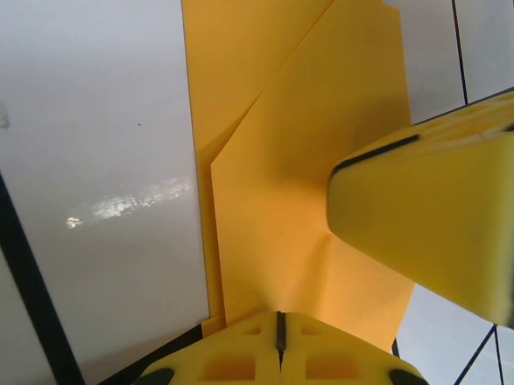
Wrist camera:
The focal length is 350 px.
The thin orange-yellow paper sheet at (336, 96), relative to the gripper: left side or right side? right
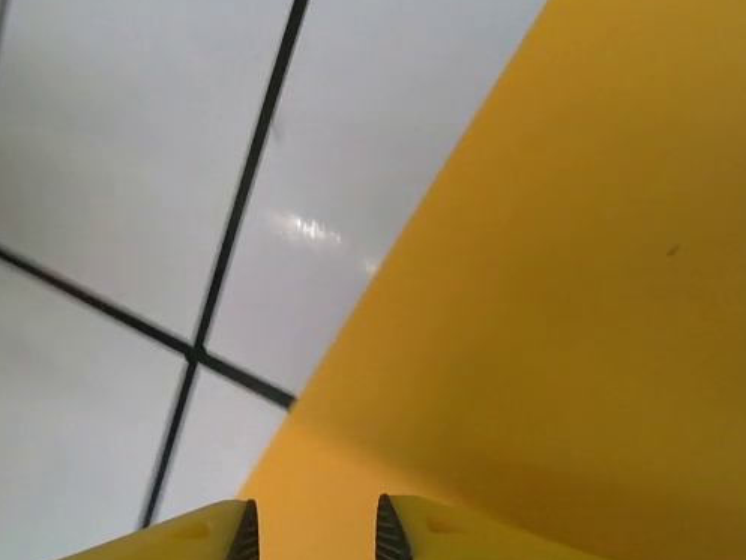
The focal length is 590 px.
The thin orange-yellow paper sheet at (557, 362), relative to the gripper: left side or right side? right
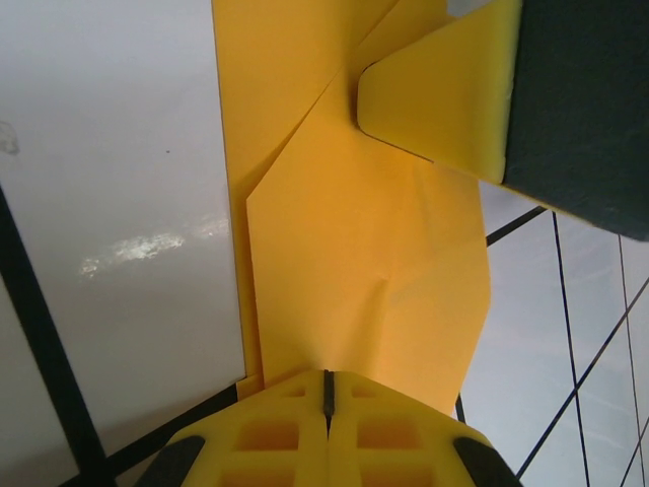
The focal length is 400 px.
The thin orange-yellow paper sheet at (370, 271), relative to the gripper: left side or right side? right
